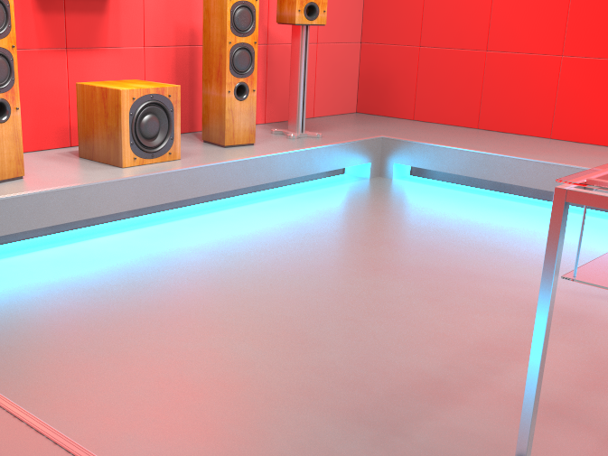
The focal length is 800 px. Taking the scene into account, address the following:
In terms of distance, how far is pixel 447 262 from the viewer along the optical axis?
3353mm

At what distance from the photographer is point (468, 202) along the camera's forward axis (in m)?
4.43

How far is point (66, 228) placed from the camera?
355 cm

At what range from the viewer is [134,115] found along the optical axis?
3689 mm

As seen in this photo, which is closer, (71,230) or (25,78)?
(71,230)

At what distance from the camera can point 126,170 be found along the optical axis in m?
3.66

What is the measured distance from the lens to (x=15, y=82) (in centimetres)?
328

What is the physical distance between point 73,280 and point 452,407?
1511 millimetres

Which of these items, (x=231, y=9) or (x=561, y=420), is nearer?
(x=561, y=420)

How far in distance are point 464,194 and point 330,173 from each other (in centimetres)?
84

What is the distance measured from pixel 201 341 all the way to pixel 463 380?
31.0 inches

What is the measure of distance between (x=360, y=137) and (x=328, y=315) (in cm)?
234

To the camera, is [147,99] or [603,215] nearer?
[147,99]

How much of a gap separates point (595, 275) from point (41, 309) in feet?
5.79

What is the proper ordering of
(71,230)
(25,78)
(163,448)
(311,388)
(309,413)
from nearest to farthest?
1. (163,448)
2. (309,413)
3. (311,388)
4. (71,230)
5. (25,78)

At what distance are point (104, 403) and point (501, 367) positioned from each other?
115 centimetres

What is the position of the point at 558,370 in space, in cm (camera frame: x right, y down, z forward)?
(74, 42, 237)

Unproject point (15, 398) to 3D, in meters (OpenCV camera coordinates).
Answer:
(-0.75, 0.44, 2.02)

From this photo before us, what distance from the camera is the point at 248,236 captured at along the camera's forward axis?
360cm

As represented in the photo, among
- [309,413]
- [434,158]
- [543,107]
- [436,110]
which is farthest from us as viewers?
[436,110]

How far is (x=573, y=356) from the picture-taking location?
8.12 feet

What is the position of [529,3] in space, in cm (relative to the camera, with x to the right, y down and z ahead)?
(138, -137, 506)

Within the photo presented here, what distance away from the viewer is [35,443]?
136 cm
